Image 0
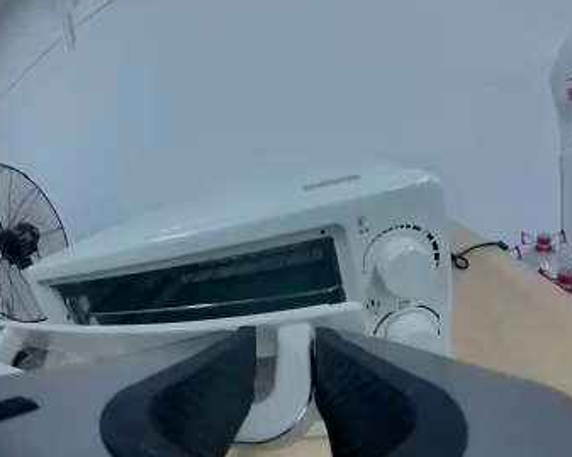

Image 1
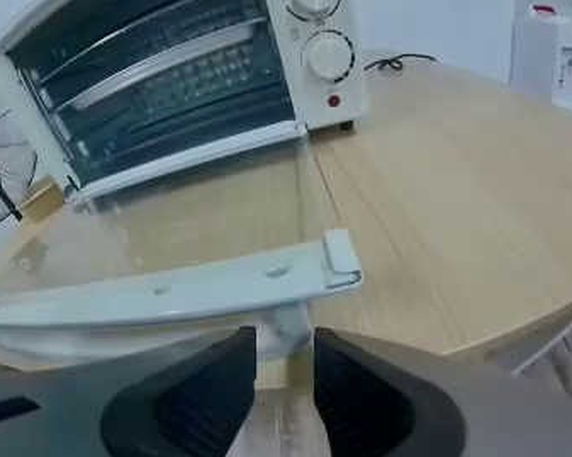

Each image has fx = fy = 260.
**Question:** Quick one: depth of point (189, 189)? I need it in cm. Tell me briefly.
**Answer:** It's about 28.5 cm away.

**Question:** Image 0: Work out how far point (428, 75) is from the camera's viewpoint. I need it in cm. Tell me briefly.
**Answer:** Roughly 85.4 cm.

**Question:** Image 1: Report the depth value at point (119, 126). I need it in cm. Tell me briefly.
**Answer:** 39.6 cm, roughly.

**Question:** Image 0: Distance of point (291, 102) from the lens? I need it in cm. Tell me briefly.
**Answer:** About 96.0 cm.

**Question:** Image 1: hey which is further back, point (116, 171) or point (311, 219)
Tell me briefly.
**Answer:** My answer is point (116, 171).

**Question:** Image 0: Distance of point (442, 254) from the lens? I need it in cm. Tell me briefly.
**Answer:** Maybe 16.4 cm.

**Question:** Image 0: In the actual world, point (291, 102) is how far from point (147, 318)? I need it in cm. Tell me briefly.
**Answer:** About 94.6 cm apart.

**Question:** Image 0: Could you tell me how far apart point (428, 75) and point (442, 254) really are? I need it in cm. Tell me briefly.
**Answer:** Straight line: 104.7 cm.

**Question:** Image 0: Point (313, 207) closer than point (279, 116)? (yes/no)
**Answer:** Yes

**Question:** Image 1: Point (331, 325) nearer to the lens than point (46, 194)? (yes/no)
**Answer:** Yes

